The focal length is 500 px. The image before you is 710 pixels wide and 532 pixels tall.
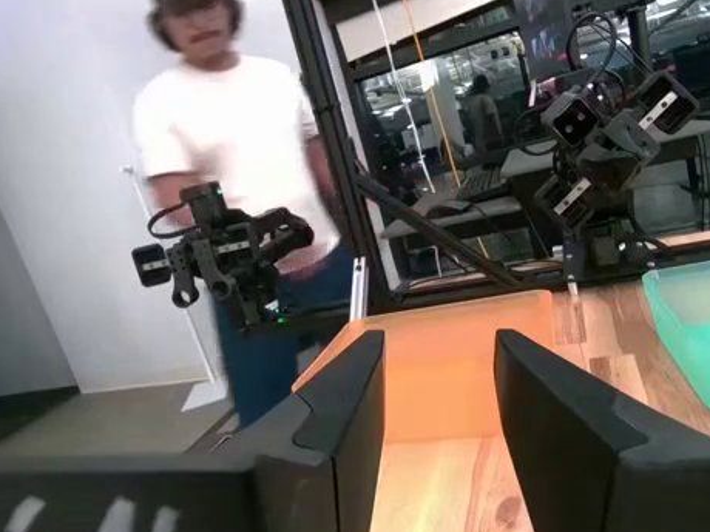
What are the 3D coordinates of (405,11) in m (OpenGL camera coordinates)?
(0.393, 1.972, -3.829)

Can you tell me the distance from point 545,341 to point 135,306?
3311 mm

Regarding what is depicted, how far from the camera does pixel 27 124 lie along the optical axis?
3.13 metres

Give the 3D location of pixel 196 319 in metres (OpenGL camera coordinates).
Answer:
(-0.998, -0.344, -3.284)

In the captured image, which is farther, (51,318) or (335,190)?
(51,318)

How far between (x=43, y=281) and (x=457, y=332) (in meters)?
3.63

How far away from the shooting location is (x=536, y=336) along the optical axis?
56.8 centimetres

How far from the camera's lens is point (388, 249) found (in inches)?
33.87

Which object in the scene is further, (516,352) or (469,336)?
(469,336)

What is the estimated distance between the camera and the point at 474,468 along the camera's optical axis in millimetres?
399

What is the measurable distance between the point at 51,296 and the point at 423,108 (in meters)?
2.98

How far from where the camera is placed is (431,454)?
43.4cm

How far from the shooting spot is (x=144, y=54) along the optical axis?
3075 millimetres

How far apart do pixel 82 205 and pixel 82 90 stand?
27.42 inches

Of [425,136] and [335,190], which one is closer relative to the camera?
[335,190]

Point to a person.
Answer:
[227,156]

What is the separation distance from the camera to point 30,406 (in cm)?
390.2

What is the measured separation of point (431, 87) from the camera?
12.672ft
